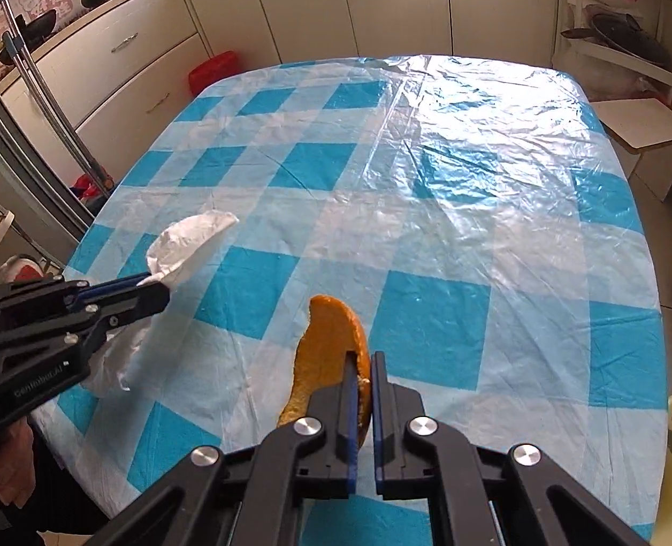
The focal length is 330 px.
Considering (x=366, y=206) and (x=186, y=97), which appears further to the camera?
(x=186, y=97)

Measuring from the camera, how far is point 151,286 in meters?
0.159

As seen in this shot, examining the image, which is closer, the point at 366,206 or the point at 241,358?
the point at 241,358

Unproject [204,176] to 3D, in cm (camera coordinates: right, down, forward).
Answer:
(-12.3, -8.9, 28.0)

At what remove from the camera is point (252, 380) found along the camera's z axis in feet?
0.522

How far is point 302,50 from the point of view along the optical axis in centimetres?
115.8

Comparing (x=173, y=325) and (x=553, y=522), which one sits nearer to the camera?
(x=553, y=522)

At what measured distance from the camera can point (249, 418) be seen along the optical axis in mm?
147

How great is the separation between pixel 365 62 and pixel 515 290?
0.327 meters

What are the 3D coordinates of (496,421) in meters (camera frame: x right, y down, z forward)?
(0.068, 0.064, 0.119)

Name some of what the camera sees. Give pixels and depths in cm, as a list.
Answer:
- paper towel (189, 245): 17.2 cm
- orange peel (326, 347): 12.3 cm

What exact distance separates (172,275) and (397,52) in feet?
4.080

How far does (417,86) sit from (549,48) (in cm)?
96.9

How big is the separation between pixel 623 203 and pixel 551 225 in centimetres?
7.0

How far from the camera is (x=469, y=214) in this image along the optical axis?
18.4 cm

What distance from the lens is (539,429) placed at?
0.110 meters

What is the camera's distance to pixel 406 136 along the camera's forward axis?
0.239 m

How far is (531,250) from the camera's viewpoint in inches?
6.27
